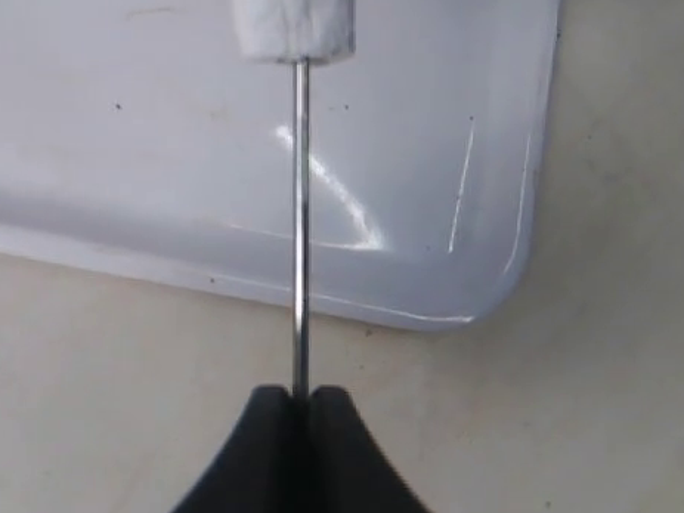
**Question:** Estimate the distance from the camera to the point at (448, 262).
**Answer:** 216 mm.

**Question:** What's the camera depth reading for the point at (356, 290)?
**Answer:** 202 mm.

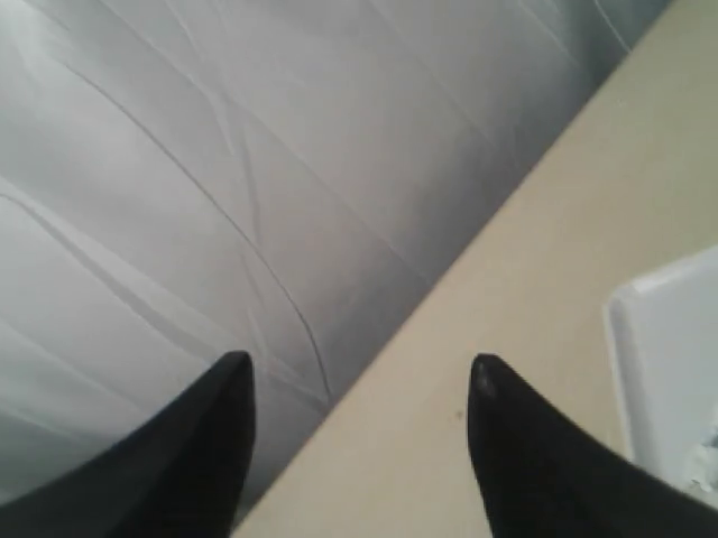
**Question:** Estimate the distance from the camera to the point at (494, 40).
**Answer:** 878 mm.

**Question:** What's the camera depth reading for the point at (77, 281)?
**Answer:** 696 mm.

